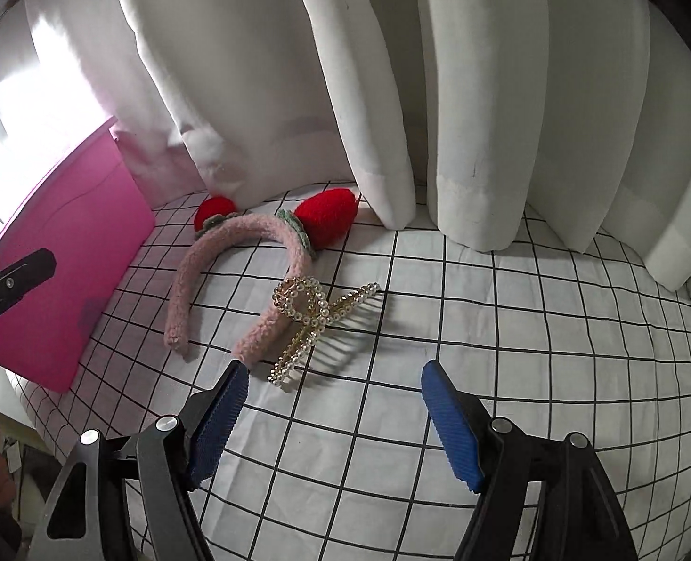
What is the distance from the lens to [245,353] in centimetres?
20.2

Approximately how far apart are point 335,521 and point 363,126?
0.278m

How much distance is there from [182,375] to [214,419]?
0.182m

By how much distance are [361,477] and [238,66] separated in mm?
362

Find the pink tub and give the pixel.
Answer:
[69, 258]

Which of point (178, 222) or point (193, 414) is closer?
point (193, 414)

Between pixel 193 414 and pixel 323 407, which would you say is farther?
pixel 323 407

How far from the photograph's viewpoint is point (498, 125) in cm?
14.9

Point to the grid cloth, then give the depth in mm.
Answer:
(522, 353), 189 mm

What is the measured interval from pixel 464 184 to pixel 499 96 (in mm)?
77

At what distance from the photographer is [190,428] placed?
0.067m

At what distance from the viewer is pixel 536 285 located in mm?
221

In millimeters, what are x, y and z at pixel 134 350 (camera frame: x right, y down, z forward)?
(-223, 71, 242)

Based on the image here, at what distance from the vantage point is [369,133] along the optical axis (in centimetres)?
20.1

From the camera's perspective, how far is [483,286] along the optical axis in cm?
23.0

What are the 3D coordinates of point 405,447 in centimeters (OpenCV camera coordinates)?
(4.0, 10.9, 16.6)

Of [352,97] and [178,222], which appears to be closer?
[352,97]

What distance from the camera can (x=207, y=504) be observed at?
0.150 metres

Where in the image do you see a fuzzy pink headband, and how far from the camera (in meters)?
(182,283), 0.258 meters

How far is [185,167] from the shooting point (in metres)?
0.375
